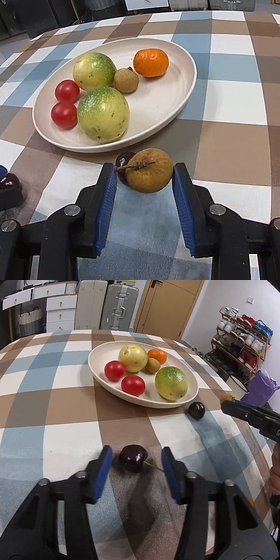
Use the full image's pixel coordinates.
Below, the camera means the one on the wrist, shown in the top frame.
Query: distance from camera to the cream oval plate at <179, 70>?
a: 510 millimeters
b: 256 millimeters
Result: b
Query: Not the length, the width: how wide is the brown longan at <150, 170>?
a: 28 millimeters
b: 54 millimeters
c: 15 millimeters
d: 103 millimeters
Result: a
